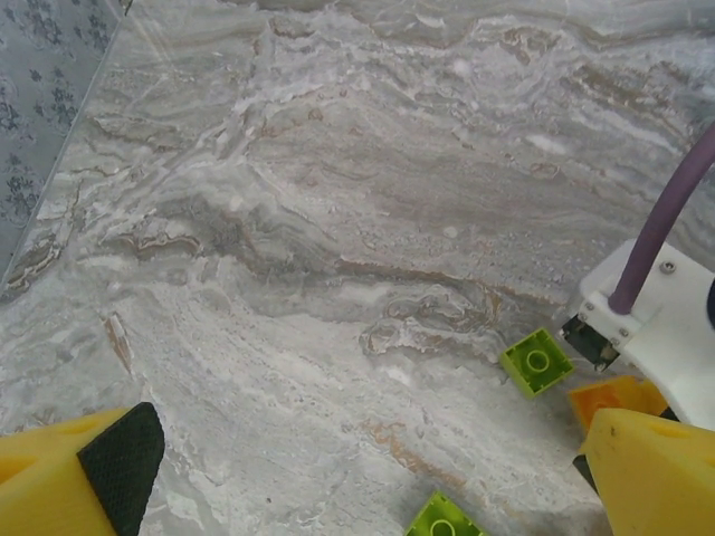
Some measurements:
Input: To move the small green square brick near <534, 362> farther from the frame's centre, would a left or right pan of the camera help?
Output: Left
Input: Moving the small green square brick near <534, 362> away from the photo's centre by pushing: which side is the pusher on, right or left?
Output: Left
